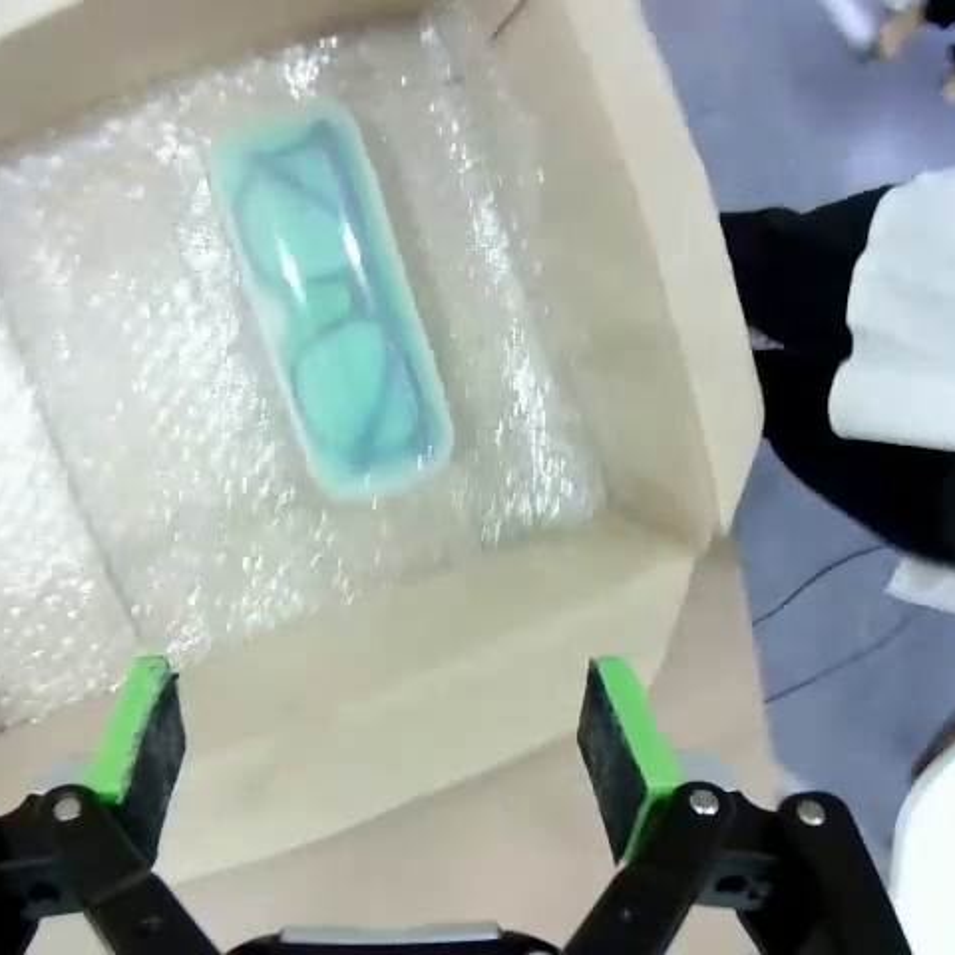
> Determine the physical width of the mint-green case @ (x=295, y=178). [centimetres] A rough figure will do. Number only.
6
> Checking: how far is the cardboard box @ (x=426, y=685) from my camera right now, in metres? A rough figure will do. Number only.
0.25
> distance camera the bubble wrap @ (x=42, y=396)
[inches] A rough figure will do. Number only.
11
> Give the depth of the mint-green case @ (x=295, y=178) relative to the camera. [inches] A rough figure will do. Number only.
10
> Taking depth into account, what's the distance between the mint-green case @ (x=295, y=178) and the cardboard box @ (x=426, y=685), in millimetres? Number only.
200
